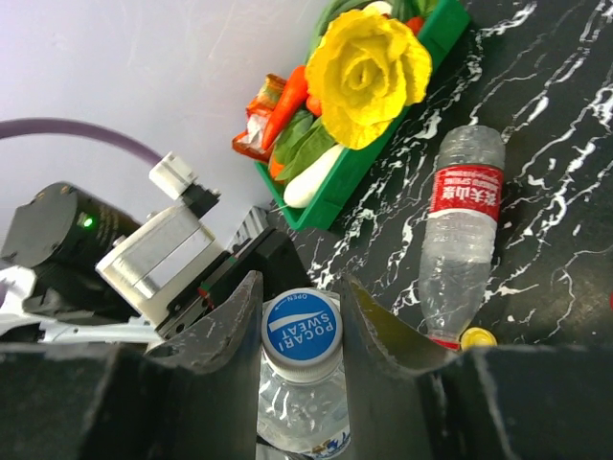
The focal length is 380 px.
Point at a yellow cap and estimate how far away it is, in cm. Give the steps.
Position in the image: (475, 335)
Edges: (461, 340), (492, 335)
Span in pixels = √((492 - 461)² + (340 - 335)²) = 31 px
Real span ≈ 2.9 cm
Distance = focal length × real span / span in pixels = 380 × 2.9 / 31 = 35.5 cm
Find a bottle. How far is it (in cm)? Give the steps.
Position in the image: (463, 218)
Edges: (426, 231), (493, 241)
Span in pixels = √((493 - 426)² + (241 - 231)²) = 68 px
Real span ≈ 6.2 cm
Distance = focal length × real span / span in pixels = 380 × 6.2 / 68 = 34.6 cm
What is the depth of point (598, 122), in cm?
32.8
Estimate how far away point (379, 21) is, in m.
0.376
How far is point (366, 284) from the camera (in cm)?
49.8
